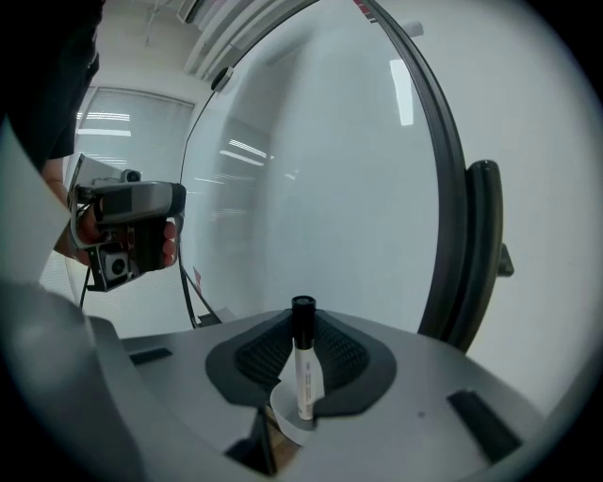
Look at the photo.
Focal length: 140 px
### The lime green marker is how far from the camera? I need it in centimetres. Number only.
Can't see any lime green marker

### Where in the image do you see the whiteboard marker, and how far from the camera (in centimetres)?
(303, 361), 10.3 cm

